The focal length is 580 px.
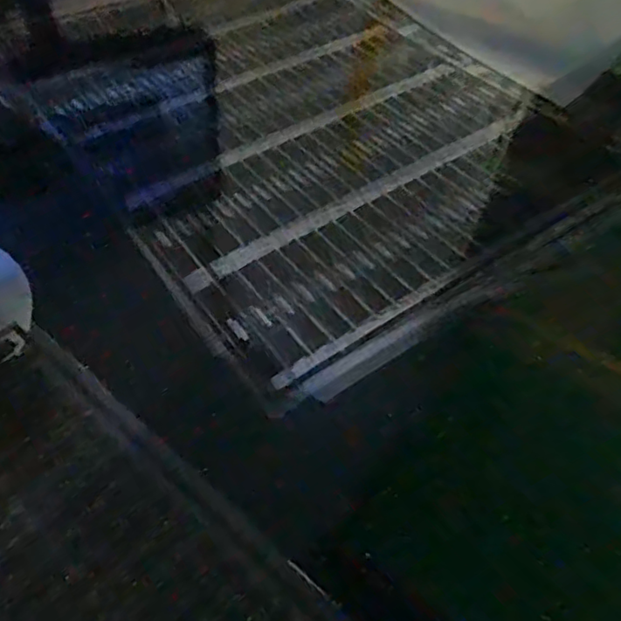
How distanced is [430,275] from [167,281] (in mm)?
191

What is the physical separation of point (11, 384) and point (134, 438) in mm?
88

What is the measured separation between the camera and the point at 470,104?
58.8 cm

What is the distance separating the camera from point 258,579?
30.7cm

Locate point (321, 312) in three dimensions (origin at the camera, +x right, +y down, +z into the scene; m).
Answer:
(0.006, 0.000, 0.409)

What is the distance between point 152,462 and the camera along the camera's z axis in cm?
33.0

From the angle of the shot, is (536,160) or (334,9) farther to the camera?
(334,9)

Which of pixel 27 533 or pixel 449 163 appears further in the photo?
pixel 449 163

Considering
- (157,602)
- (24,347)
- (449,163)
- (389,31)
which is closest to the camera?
(157,602)

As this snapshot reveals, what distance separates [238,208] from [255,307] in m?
0.10

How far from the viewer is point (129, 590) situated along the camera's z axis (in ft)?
0.97

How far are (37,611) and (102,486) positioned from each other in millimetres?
64

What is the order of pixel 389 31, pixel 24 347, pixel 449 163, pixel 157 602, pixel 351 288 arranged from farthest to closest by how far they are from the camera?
pixel 389 31, pixel 449 163, pixel 351 288, pixel 24 347, pixel 157 602

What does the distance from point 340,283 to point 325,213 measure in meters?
0.07

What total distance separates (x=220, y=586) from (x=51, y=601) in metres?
0.08

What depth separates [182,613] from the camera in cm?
29.7

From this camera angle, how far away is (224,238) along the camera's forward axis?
44.0cm

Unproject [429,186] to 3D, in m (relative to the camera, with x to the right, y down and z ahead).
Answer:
(0.099, -0.107, 0.506)

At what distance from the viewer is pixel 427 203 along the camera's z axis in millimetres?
491

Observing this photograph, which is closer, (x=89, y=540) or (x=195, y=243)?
(x=89, y=540)

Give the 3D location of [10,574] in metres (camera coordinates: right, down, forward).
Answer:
(-0.151, 0.131, 0.289)

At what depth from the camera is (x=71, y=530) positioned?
307mm

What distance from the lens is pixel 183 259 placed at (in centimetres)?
42.3
